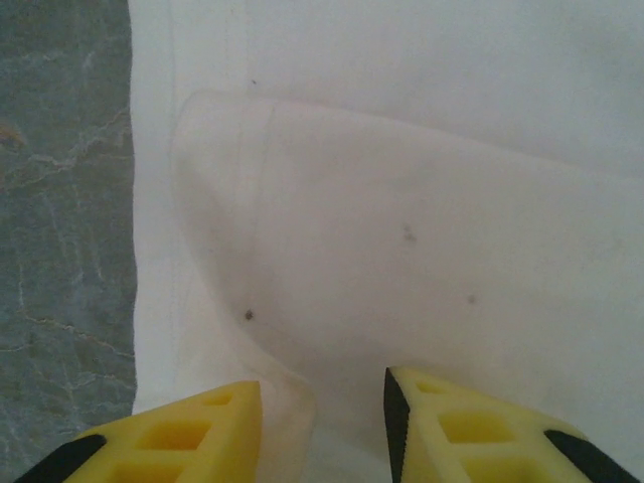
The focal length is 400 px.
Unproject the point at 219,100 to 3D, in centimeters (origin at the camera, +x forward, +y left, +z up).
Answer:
(10.5, 2.6, 3.8)

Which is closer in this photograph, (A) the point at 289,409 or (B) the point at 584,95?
(B) the point at 584,95

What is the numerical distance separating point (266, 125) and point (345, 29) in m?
0.03

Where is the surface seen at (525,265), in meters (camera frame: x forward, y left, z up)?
(0.089, -0.047, -0.005)

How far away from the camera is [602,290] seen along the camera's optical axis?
85 millimetres

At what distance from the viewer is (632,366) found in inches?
3.37

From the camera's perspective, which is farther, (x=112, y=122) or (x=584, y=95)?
(x=112, y=122)

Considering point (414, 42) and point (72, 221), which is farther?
point (72, 221)

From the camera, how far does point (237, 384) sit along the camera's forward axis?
83mm

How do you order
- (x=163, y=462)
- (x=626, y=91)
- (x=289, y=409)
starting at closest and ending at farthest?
(x=163, y=462) → (x=626, y=91) → (x=289, y=409)

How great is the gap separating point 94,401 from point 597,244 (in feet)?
0.52

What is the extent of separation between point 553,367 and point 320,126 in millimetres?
79

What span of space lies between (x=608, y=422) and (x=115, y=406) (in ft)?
0.47

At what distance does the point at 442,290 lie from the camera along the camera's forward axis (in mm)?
95

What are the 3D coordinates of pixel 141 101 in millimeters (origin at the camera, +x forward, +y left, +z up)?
(112, 50, 40)

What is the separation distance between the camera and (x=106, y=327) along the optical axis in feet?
0.43

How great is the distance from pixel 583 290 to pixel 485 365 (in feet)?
0.09

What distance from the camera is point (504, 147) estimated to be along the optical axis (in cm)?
8.6

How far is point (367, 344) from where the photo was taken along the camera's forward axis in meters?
0.10

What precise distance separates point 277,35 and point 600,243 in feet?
0.29

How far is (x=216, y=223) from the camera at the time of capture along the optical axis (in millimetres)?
111

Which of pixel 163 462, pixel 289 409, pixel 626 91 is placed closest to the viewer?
pixel 163 462

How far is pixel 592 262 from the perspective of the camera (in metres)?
0.09
